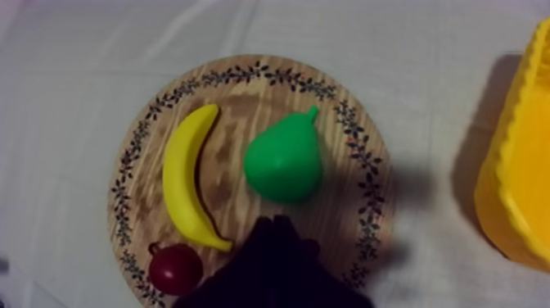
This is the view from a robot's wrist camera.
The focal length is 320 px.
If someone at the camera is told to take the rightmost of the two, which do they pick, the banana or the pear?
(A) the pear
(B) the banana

(A) the pear

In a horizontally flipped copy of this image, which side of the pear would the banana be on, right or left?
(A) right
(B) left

(A) right

